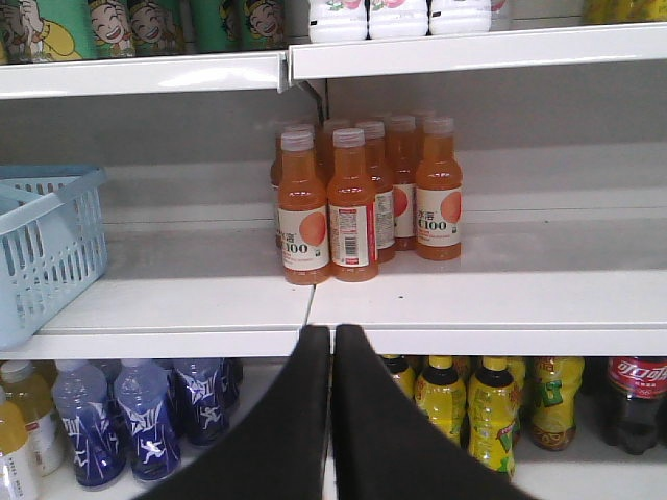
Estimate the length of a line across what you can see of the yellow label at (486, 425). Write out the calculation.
True size ≈ 5.3 cm
Edges: (470, 425), (512, 426)
Apparent size = √((512 − 470)² + (426 − 425)²) = 42 px
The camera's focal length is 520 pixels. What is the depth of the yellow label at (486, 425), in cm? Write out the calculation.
Distance = focal length × true size ÷ apparent size = 520 × 5.3 ÷ 42 = 65.6 cm
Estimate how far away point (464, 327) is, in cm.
56.7
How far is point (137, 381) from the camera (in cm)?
71.1
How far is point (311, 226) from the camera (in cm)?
65.5
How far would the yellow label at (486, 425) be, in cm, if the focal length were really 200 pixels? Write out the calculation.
Distance = focal length × true size ÷ apparent size = 200 × 5.3 ÷ 42 = 25.2 cm
